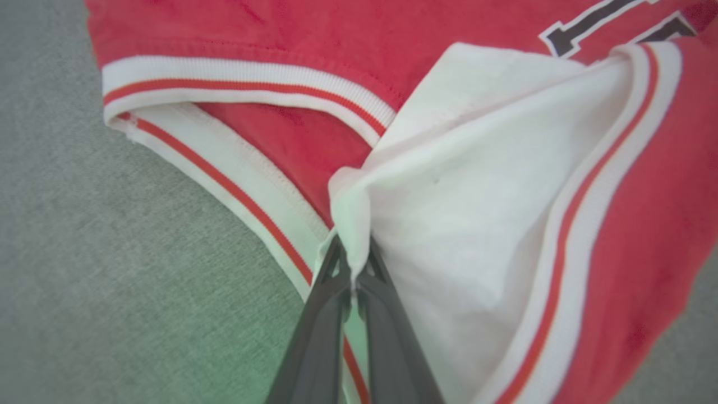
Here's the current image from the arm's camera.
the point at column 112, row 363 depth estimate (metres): 0.119
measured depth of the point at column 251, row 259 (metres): 0.117
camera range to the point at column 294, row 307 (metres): 0.114
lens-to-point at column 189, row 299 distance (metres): 0.119
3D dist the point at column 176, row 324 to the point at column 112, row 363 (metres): 0.037
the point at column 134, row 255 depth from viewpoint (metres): 0.122
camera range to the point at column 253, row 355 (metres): 0.115
